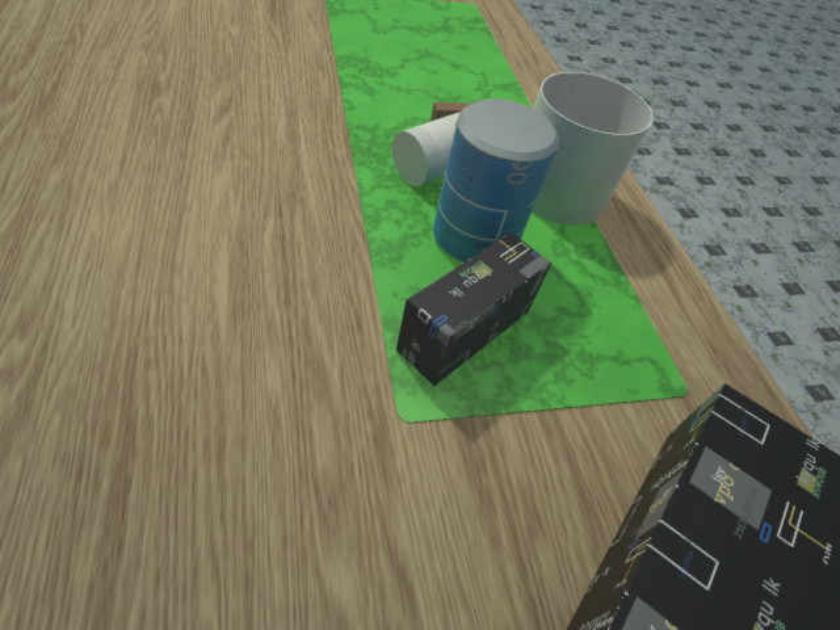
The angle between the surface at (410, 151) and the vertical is 0°.
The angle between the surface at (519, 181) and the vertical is 0°.
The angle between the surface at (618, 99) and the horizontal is 90°.
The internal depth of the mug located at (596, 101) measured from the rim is 9.3 centimetres.
